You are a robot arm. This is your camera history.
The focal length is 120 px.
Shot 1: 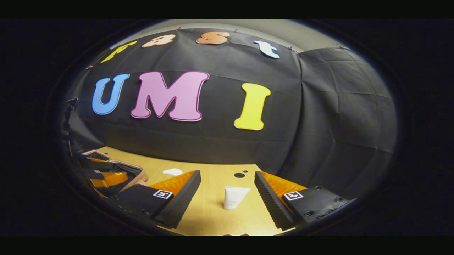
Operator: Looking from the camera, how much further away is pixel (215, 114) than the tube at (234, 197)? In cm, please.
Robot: 26.8 centimeters
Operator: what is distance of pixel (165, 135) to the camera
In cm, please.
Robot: 50.0 centimeters
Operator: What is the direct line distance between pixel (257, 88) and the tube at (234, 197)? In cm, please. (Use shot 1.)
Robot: 57.3 centimeters
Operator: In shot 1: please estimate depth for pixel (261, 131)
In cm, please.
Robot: 62.3 centimeters
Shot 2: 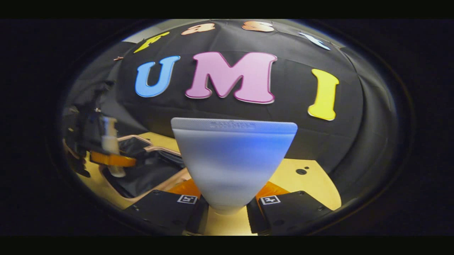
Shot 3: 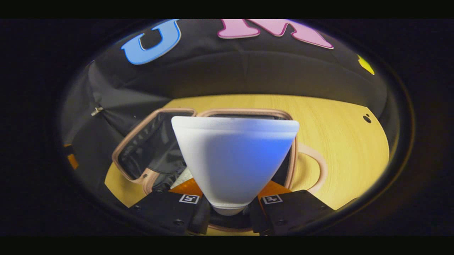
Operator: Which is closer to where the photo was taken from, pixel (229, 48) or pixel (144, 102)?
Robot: pixel (229, 48)
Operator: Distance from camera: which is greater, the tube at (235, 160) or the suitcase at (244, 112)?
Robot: the suitcase
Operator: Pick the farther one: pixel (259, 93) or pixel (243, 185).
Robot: pixel (259, 93)
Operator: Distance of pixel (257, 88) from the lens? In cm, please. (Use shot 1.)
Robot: 55.8 centimeters
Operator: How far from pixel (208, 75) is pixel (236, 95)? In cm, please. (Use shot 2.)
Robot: 15.7 centimeters
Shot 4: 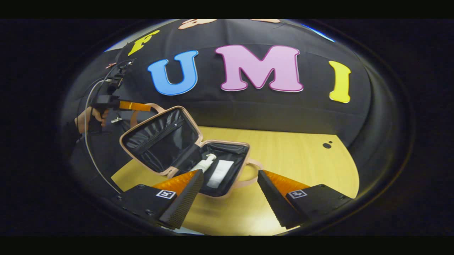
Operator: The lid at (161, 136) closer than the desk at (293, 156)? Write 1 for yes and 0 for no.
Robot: 1
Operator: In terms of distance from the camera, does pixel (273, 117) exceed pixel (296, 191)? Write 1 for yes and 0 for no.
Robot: 1
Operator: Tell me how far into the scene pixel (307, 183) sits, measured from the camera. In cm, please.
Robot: 29.6 centimeters
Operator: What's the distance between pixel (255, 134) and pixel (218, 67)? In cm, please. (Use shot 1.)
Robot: 45.6 centimeters
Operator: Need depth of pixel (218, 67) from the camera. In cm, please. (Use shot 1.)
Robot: 49.1 centimeters
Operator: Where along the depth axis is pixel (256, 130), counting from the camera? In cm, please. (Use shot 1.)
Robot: 60.9 centimeters
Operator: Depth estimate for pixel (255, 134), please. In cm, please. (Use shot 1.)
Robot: 61.4 centimeters
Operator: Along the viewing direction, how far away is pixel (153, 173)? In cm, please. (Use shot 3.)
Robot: 18.4 centimeters
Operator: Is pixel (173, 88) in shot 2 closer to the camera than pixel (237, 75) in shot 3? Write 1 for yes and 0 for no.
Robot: 0
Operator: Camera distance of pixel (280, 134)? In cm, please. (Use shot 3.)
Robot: 4.6 centimeters
